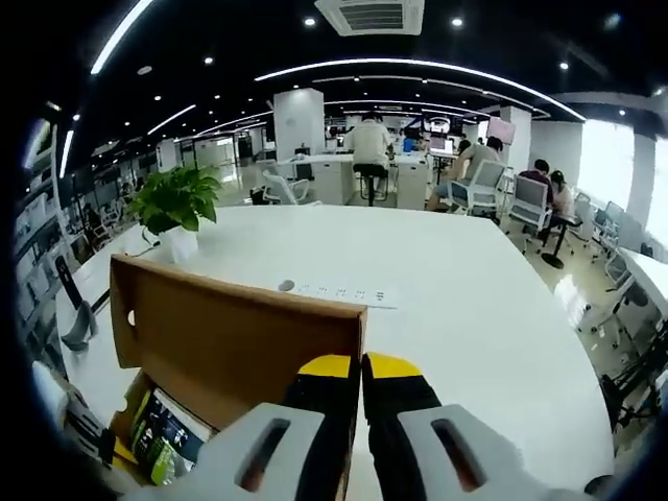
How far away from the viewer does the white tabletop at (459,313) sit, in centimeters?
39.9 centimeters from the camera.
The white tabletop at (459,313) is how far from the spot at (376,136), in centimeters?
Around 235.4 centimeters, point to point.
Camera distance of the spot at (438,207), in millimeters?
Estimated at 2649 millimeters.
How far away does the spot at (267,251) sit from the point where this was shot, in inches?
That's 24.9 inches.
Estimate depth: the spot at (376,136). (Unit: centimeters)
It's 223.3 centimeters away.
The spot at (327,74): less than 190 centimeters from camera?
no
